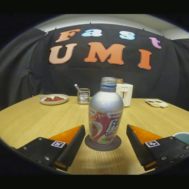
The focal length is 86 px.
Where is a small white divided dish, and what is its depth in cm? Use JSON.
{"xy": [156, 103], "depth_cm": 51.1}
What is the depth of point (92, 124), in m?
0.154
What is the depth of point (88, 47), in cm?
70.2
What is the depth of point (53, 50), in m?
0.685
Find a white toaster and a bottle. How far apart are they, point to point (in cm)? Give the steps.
White toaster: pixel (126, 93), depth ~ 46.8 cm
Bottle: pixel (105, 115), depth ~ 13.7 cm
Difference across the image ~ 13.9 cm
Depth difference = 46.8 - 13.7 = 33.1 cm
Distance = sqrt(difference across the image**2 + depth difference**2) = sqrt(13.9**2 + 33.1**2) = 35.9 cm
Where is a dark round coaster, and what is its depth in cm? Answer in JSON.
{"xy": [102, 147], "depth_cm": 16.7}
